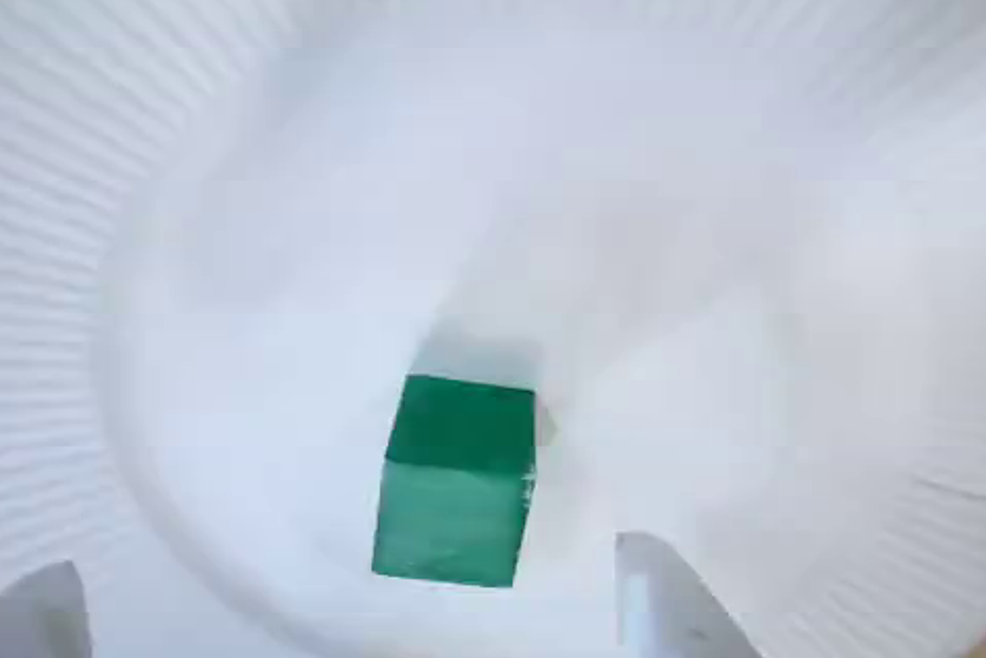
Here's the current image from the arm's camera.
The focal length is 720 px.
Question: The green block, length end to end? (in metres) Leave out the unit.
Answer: 0.032

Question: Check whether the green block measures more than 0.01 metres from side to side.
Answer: yes

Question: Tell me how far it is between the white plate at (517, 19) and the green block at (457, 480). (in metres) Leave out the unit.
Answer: 0.067

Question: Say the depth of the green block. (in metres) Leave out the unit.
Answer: 0.106

